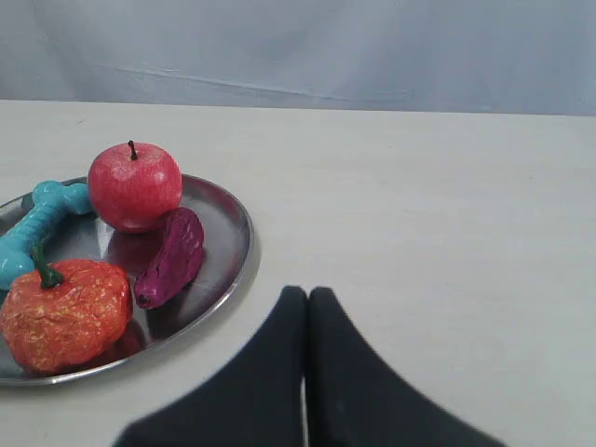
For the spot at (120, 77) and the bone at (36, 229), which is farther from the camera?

the spot at (120, 77)

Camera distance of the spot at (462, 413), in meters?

approx. 0.284 meters

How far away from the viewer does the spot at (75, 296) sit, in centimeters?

approx. 29.3 centimeters

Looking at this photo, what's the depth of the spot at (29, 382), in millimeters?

approx. 289 millimeters

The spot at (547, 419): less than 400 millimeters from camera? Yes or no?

yes

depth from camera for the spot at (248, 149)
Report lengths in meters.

approx. 0.575 meters

